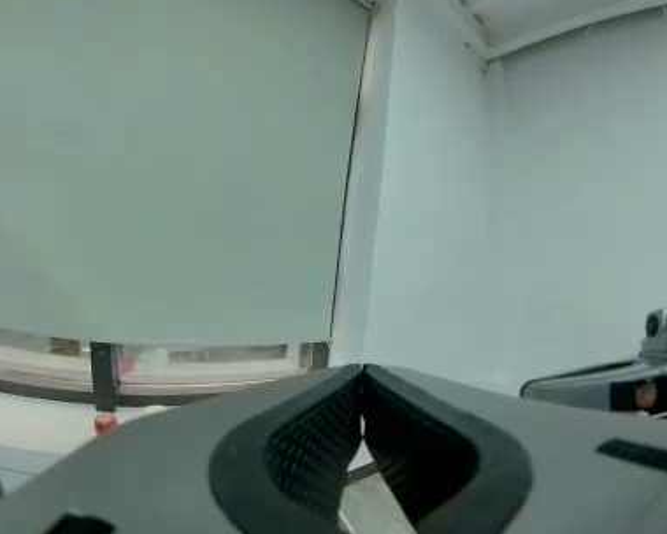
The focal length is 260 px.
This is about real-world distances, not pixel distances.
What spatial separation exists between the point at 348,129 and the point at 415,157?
13.75 inches

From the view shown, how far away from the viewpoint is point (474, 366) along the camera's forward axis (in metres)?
1.521

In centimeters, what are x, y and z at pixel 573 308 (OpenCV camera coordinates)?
(132.3, 26.8, 114.2)

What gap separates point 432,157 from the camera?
1.189m

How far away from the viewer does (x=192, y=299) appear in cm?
88.0

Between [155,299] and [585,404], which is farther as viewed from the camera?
[155,299]

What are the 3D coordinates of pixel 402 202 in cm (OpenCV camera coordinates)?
(29.8, -27.6, 109.2)

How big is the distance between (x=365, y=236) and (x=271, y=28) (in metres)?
1.026

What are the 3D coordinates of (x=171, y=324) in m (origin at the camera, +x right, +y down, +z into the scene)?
(-0.553, 0.201, 0.845)

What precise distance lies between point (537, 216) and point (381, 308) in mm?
1168

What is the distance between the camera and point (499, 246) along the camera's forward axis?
59.63 inches

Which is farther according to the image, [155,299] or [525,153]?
[525,153]

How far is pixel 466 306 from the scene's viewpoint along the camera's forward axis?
1.412 m

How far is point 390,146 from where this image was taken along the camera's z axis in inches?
40.87

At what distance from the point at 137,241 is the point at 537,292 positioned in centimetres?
193.3

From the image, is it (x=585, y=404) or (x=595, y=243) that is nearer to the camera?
(x=585, y=404)

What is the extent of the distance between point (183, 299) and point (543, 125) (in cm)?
215.5

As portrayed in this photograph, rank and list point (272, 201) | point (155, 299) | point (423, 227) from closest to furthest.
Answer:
point (155, 299) < point (272, 201) < point (423, 227)

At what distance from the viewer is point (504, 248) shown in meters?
1.490

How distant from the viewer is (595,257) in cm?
104.5

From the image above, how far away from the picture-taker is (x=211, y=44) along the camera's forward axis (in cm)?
79.2

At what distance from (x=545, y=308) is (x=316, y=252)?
1.346 m

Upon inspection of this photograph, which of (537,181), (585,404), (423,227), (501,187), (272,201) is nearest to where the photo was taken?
(585,404)
